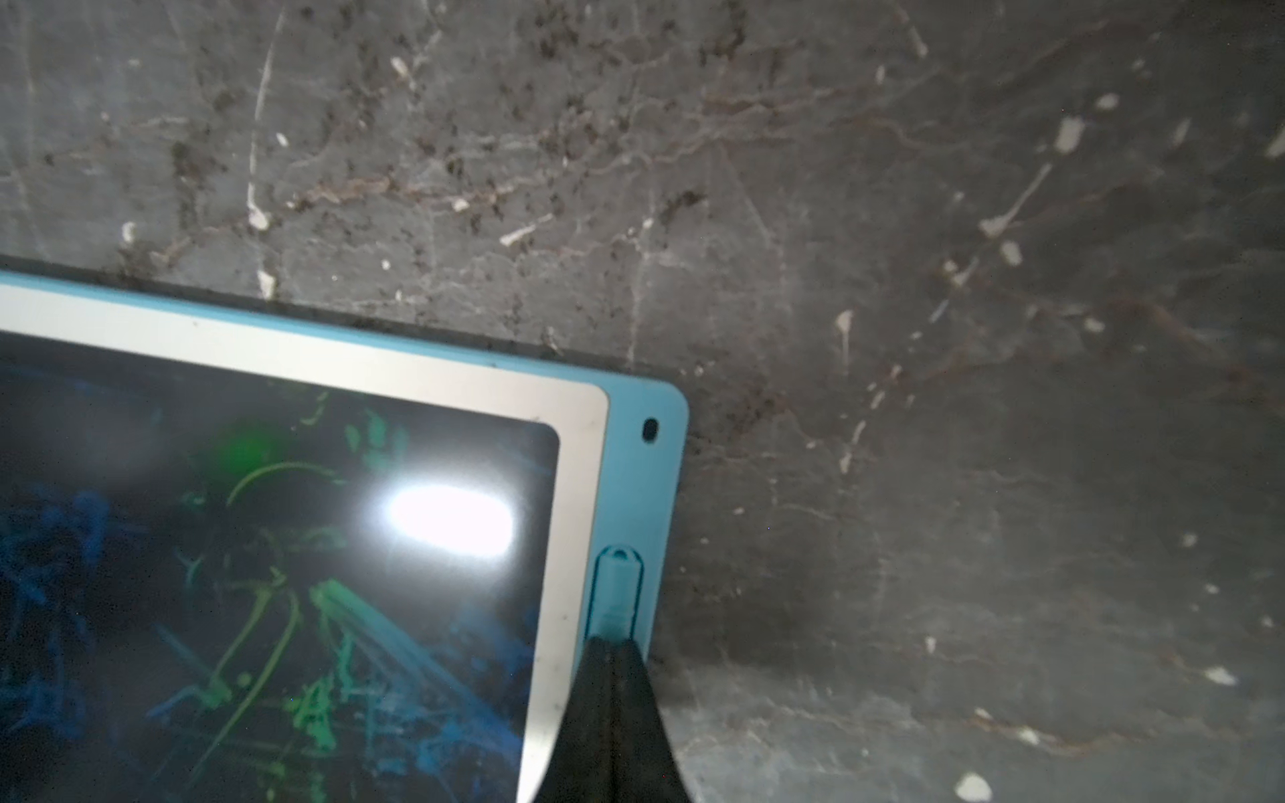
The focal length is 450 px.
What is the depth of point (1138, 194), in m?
0.082
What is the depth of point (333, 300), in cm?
9.2
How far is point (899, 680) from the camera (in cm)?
10.0
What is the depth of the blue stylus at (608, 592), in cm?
9.2
